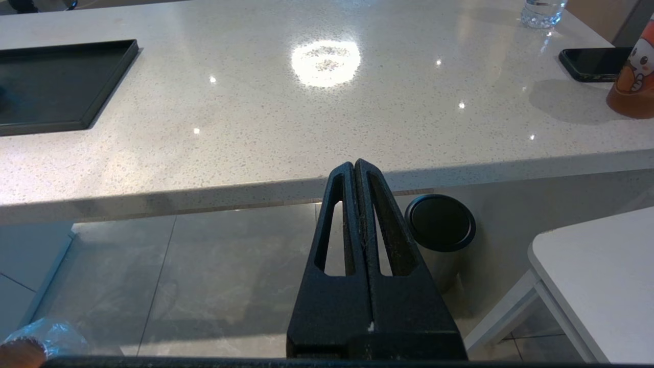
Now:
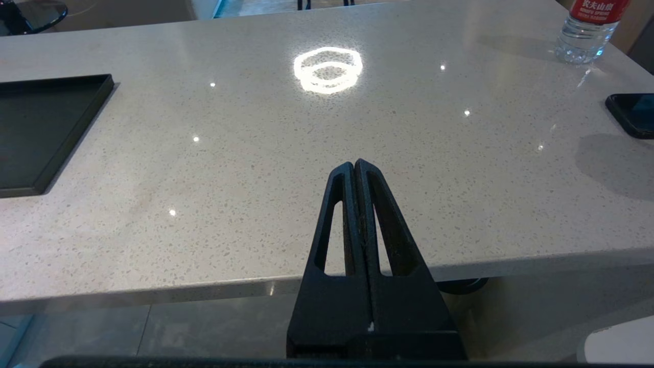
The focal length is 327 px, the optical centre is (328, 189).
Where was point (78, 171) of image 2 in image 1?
[115, 112]
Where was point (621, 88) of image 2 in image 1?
[572, 45]
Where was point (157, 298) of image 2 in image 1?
[188, 199]
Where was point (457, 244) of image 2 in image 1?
[428, 155]
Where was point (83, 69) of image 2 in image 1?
[109, 38]
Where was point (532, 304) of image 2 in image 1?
[510, 255]
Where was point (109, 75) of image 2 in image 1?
[134, 41]
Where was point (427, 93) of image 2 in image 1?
[409, 51]
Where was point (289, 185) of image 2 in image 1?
[293, 118]
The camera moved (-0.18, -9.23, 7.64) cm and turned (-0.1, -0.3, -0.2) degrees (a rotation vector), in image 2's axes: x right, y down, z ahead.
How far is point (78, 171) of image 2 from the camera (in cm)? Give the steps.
Same point in image 1: (115, 112)
Lens distortion: small
Corrected for the turn = (115, 112) rotated by (0.1, 0.3, 0.2) degrees = (118, 111)
Parallax in y = 111 - 171 = -60 px
Pixels from centre = 111 - 189 = -78 px
Depth = (focal length * move down - pixels from centre * move ahead) / parallax = (327 * (-9.23) - (-78) * 7.64) / (-60) = (-3018.21 - (-595.92)) / (-60) = -2422.29 / (-60) = 40.4 cm
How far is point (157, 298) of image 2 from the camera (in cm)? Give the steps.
Same point in image 1: (188, 199)
Lens distortion: small
Corrected for the turn = (188, 199) rotated by (0.1, 0.3, 0.2) degrees = (190, 198)
Parallax in y = 198 - 298 = -100 px
Pixels from centre = 198 - 189 = 9 px
Depth = (focal length * move down - pixels from centre * move ahead) / parallax = (327 * (-9.23) - 9 * 7.64) / (-100) = (-3018.21 - 68.76) / (-100) = -3086.97 / (-100) = 30.9 cm
